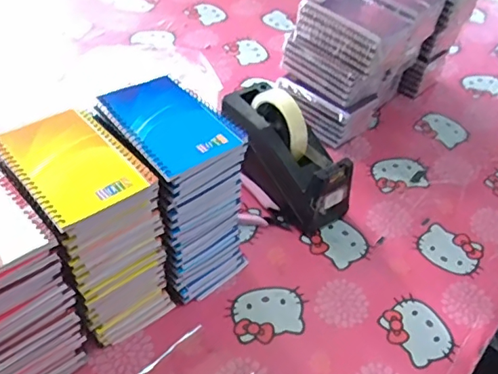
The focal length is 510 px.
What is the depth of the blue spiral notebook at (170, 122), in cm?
48.2
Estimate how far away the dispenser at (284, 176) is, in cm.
66.9
